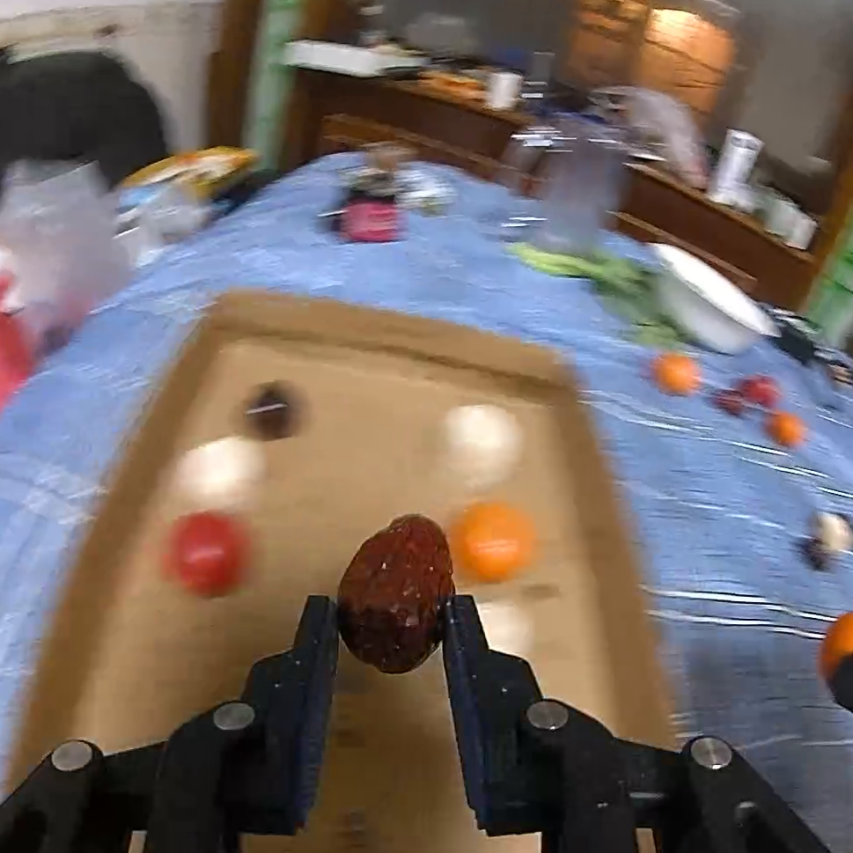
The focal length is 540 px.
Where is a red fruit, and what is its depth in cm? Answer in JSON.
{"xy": [207, 554], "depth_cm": 17.7}
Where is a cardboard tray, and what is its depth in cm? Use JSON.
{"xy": [113, 609], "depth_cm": 17.5}
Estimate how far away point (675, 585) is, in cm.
24.6
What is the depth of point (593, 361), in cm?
38.0
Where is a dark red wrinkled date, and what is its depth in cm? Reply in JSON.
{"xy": [396, 593], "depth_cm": 12.1}
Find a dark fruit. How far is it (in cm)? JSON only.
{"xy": [273, 408], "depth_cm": 24.2}
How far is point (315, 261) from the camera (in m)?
0.38
